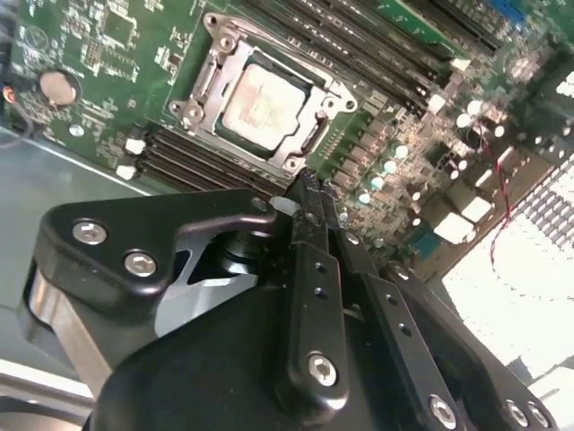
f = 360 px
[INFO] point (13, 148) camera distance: 21.7 centimeters.
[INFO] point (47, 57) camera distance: 20.8 centimeters.
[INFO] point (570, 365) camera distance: 15.7 centimeters.
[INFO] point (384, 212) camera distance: 26.5 centimeters.
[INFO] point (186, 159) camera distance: 24.0 centimeters.
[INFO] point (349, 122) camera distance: 22.9 centimeters.
